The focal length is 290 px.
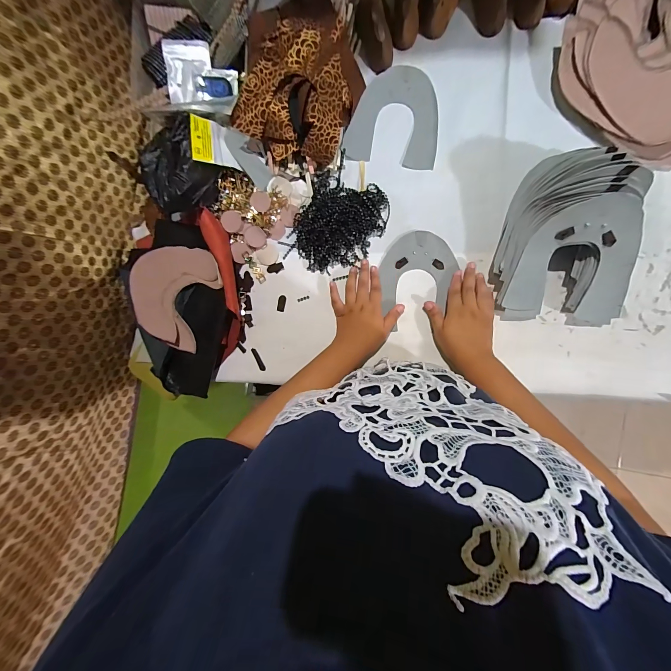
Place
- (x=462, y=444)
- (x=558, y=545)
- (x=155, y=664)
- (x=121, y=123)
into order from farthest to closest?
1. (x=121, y=123)
2. (x=462, y=444)
3. (x=558, y=545)
4. (x=155, y=664)

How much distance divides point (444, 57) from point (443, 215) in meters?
0.255

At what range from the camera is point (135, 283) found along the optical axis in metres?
0.510

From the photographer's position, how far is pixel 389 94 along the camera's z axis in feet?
1.595

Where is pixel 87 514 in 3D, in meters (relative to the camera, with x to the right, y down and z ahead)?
(-0.486, 0.351, 0.576)

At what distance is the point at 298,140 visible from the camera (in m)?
0.461

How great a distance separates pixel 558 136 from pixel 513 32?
0.615 feet

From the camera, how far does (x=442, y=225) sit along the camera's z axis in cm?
47.4

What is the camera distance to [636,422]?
109.7cm

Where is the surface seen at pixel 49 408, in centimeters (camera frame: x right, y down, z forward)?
(-43.6, 11.2, 44.9)

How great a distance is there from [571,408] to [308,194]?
4.364ft

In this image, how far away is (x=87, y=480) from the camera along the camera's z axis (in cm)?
56.5

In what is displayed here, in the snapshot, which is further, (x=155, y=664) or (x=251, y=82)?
(x=251, y=82)

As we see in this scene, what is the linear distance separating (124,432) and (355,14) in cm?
88.7

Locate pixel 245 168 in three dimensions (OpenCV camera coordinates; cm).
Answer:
(-14.6, -27.3, 48.0)

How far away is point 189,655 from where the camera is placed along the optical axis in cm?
12.0

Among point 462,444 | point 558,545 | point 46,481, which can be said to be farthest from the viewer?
point 46,481

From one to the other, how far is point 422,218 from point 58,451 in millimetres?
699

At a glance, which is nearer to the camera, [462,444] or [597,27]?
[462,444]

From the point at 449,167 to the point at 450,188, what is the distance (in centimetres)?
3.4

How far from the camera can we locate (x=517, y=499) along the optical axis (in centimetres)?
16.0

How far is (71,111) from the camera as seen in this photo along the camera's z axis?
16.74 inches
